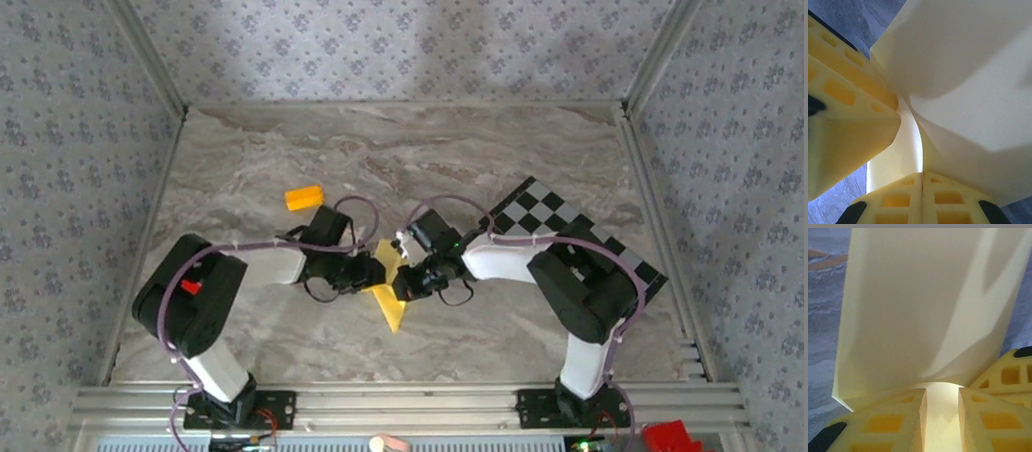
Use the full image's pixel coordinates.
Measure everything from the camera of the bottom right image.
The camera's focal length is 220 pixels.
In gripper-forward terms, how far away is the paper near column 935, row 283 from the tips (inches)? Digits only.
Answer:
0.6
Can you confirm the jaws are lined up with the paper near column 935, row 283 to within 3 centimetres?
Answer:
no
